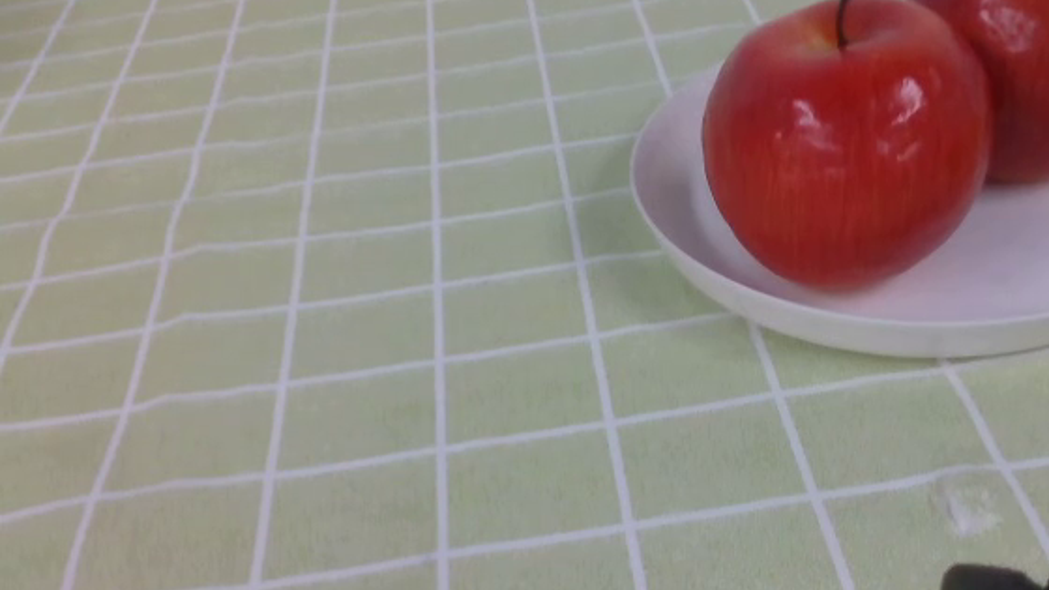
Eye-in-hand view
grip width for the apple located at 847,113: 8.1 cm
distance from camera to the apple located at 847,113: 29.9 cm
